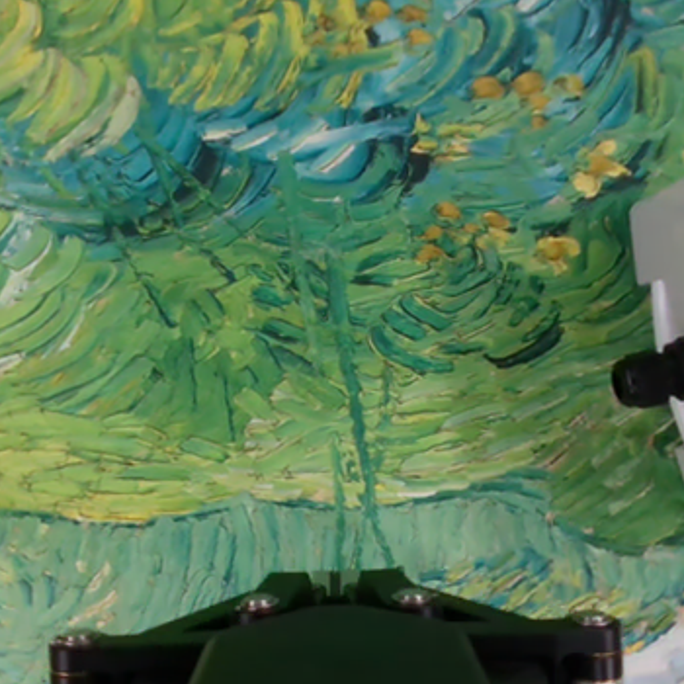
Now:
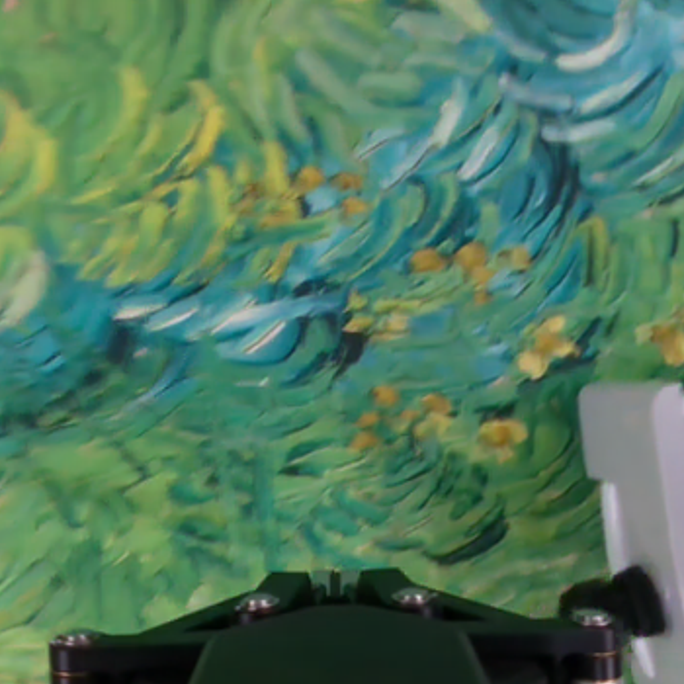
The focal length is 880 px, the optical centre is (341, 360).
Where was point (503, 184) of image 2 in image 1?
[558, 17]
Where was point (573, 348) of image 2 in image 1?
[624, 170]
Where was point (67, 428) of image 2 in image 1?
[162, 237]
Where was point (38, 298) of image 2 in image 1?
[133, 120]
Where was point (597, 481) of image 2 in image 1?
[646, 288]
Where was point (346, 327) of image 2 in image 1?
[413, 148]
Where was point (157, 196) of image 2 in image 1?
[237, 28]
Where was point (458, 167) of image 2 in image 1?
[516, 0]
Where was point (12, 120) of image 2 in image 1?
out of view
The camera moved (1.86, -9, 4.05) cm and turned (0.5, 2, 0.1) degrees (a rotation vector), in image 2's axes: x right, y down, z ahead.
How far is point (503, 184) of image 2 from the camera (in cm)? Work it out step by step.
Same point in image 1: (558, 17)
Lens distortion: small
Corrected for the turn = (558, 17) rotated by (-0.5, -2, -0.1) degrees = (524, 28)
Disparity in y = 28 − 184 = -156 px
Pixels from centre = 28 − 360 = -332 px
Depth = (focal length × move down − pixels from centre × move ahead) / disparity = (880 × (-9) − (-332) × 4.05) / (-156) = (-7920 − (-1344.6)) / (-156) = -6575.4 / (-156) = 42.1 cm
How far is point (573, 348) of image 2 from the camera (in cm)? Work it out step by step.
Same point in image 1: (624, 170)
Lens distortion: small
Corrected for the turn = (624, 170) rotated by (-0.5, -2, -0.1) degrees = (590, 180)
Disparity in y = 180 − 348 = -168 px
Pixels from centre = 180 − 360 = -180 px
Depth = (focal length × move down − pixels from centre × move ahead) / disparity = (880 × (-9) − (-180) × 4.05) / (-168) = (-7920 − (-729)) / (-168) = -7191 / (-168) = 42.8 cm
